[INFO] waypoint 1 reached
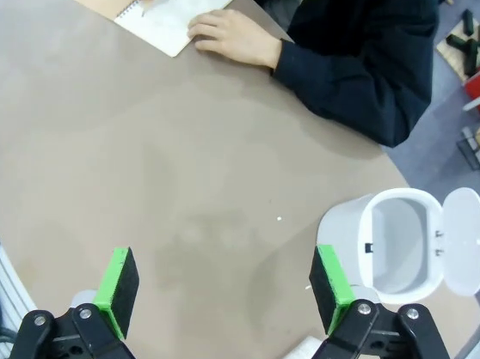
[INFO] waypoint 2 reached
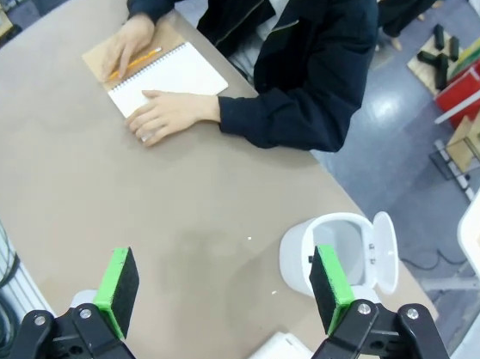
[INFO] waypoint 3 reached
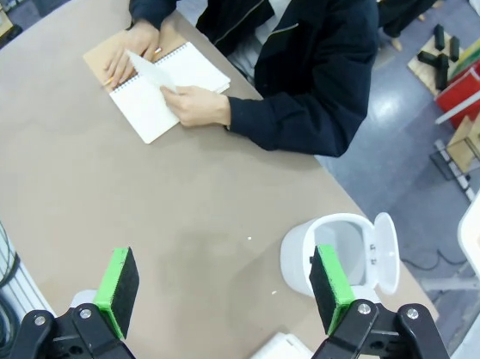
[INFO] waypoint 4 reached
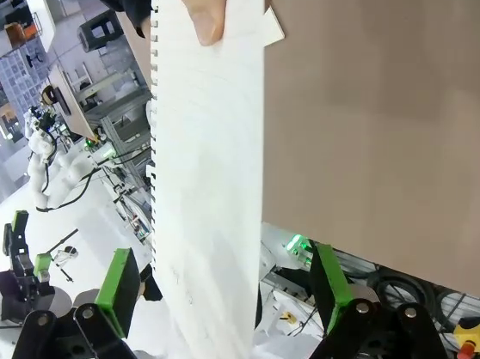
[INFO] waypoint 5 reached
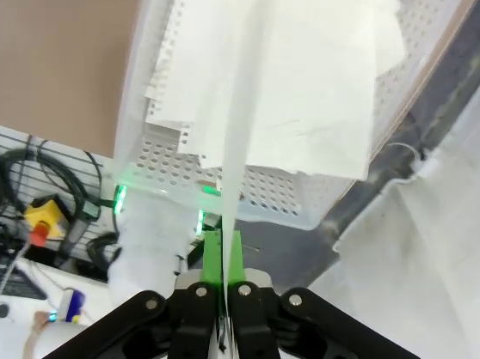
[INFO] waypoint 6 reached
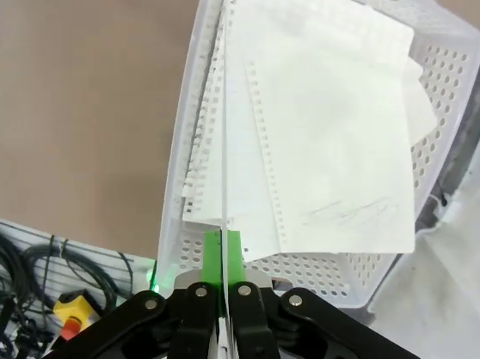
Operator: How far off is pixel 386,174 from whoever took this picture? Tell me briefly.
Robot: The estimated depth of pixel 386,174 from the camera is 27.9cm.
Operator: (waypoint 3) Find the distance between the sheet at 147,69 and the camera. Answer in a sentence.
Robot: The distance between the lens and the sheet at 147,69 is 58.2cm.
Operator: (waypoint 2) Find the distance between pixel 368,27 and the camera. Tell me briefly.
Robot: Pixel 368,27 is at a depth of 47.6cm.
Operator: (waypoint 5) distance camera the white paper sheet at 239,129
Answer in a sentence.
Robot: The distance between the lens and the white paper sheet at 239,129 is 30.5cm.
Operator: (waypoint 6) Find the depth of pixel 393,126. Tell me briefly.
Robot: The camera's distance to pixel 393,126 comes out to 25.9cm.
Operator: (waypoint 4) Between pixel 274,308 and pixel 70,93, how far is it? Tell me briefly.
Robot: The estimated distance from pixel 274,308 to pixel 70,93 is 173.4cm.
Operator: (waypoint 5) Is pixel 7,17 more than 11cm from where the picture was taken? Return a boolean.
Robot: True
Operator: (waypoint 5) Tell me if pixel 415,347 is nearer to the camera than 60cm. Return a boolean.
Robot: False
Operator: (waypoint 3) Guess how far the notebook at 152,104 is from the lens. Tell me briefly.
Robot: The depth of the notebook at 152,104 is 60.4cm.
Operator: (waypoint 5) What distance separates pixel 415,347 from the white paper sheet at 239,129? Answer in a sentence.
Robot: The estimated distance from the white paper sheet at 239,129 to pixel 415,347 is 132.8cm.
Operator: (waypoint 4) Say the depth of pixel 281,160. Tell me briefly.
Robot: Pixel 281,160 appears at a camera distance of 51.3cm.
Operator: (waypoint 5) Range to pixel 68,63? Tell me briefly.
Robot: Pixel 68,63 appears at a camera distance of 27.3cm.
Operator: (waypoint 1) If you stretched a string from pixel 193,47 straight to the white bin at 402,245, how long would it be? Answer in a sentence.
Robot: Between pixel 193,47 and the white bin at 402,245, the distance is 44.9cm.
